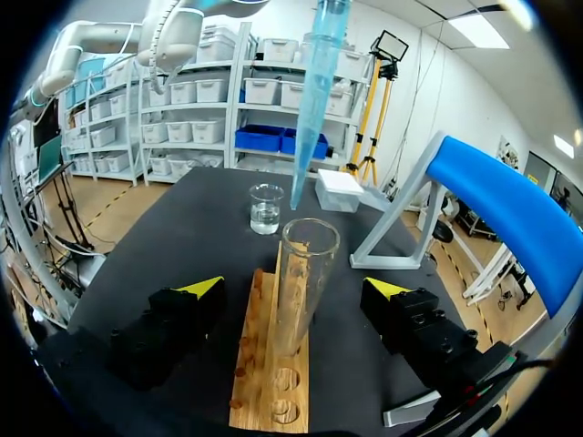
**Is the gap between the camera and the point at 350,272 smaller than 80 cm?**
yes

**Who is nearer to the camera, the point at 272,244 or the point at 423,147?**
the point at 272,244

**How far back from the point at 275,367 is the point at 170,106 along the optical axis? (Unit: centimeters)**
130.6 cm

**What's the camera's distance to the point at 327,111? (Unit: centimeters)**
149.1 cm

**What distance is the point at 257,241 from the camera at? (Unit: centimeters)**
36.0 cm

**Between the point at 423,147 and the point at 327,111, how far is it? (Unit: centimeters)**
164.2 cm

